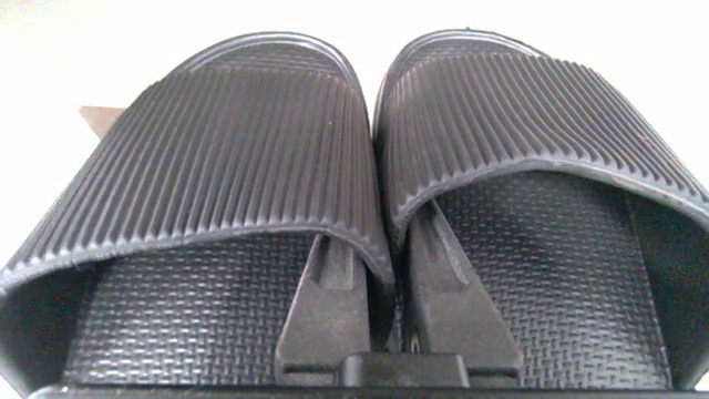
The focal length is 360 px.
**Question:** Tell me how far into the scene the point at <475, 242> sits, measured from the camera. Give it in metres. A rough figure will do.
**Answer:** Depth: 0.13 m.

